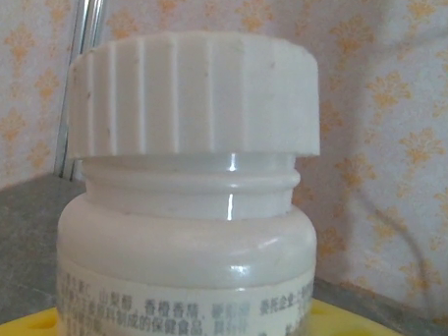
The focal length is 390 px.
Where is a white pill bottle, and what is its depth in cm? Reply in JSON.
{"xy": [186, 246], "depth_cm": 4.8}
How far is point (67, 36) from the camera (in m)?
0.642
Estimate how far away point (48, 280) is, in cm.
42.5
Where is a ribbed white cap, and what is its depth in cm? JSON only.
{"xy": [199, 90], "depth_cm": 4.7}
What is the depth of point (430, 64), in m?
0.518
